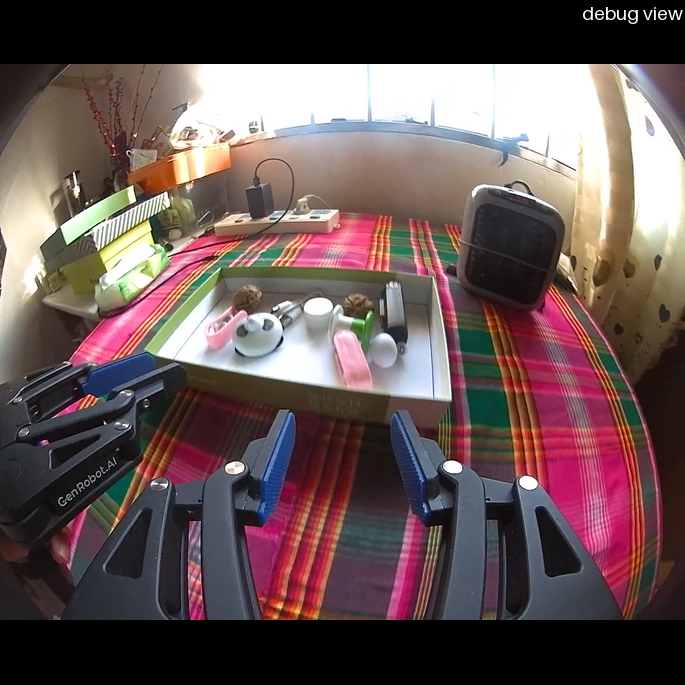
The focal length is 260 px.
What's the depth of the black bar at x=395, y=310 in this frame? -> It's roughly 21.7 cm from the lens.
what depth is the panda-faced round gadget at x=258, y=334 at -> It's about 21.7 cm away.
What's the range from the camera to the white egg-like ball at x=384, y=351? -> The depth is 19.5 cm.
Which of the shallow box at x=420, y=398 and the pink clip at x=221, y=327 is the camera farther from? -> The pink clip lies farther out.
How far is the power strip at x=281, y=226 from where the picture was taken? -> Estimated at 43.7 cm.
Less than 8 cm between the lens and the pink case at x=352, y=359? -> no
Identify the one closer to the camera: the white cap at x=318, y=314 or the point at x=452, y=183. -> The white cap at x=318, y=314 is the nearer one.
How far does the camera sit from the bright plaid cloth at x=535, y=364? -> Approximately 20.4 cm.
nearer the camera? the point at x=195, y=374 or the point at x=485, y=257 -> That would be the point at x=195, y=374.
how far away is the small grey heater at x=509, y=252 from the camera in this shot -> It's roughly 22.2 cm from the lens.
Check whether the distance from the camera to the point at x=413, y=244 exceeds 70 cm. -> no
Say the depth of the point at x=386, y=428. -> The point at x=386, y=428 sits about 17.2 cm away.
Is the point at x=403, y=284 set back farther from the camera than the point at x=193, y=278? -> no
